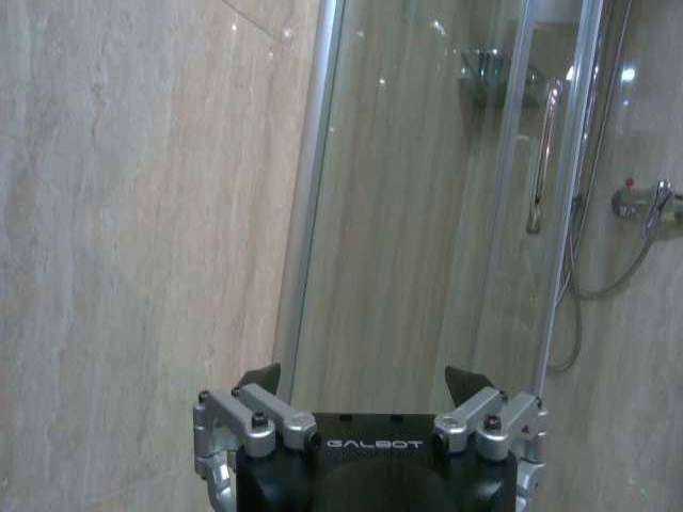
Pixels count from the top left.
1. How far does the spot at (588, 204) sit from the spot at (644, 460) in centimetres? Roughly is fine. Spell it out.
Fifty-seven centimetres
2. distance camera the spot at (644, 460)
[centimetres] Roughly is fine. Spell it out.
Ninety-eight centimetres
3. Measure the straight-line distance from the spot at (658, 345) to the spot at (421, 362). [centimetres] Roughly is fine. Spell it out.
Eighty-seven centimetres
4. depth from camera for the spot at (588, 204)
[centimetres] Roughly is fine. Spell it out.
One hundred ten centimetres
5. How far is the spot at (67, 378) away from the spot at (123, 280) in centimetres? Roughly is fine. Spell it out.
Eleven centimetres
